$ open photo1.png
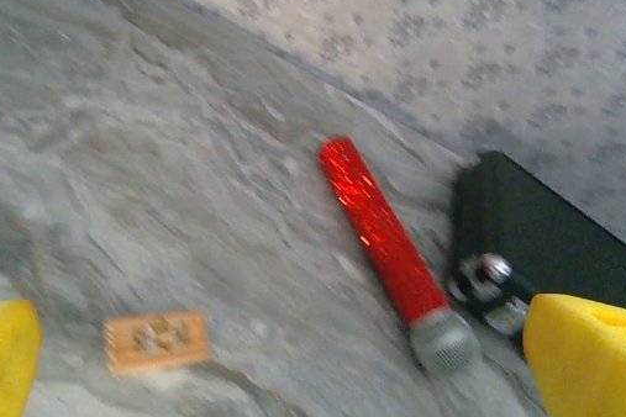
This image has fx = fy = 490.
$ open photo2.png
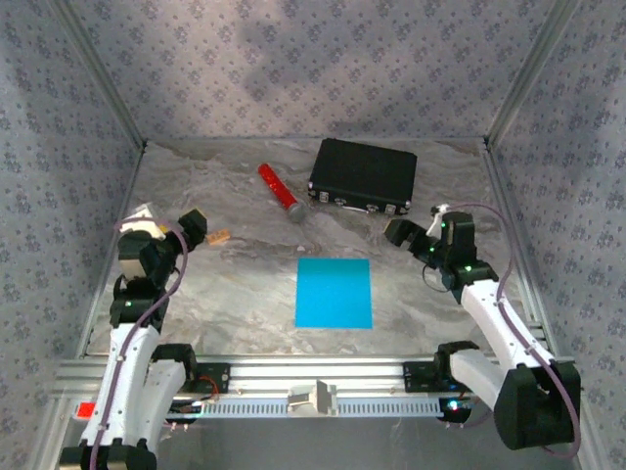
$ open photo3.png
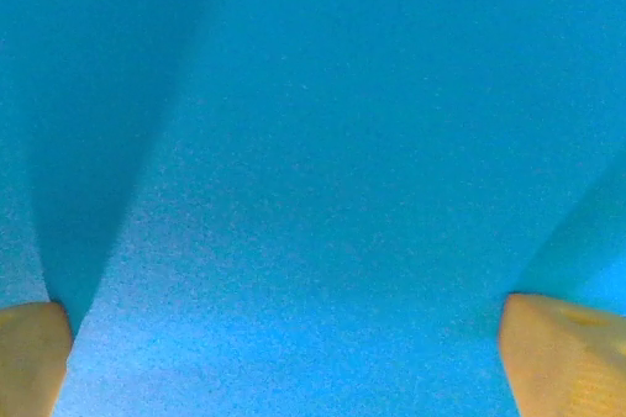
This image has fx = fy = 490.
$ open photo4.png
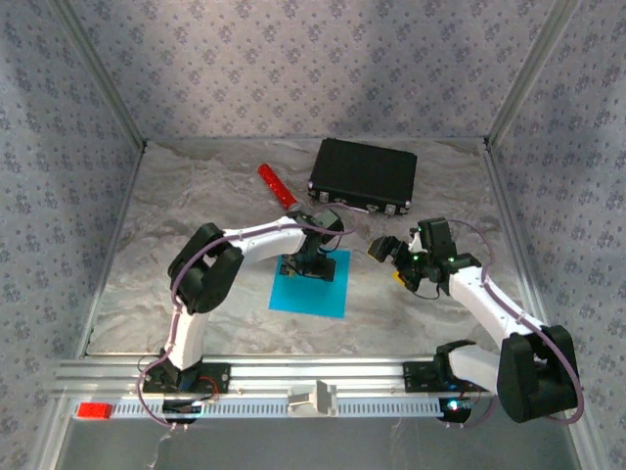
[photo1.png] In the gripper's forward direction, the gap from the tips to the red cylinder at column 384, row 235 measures 11.2 inches.
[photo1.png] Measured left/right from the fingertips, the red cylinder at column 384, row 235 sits 3.7 inches right.
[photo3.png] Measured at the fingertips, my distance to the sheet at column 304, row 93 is 1.8 inches.
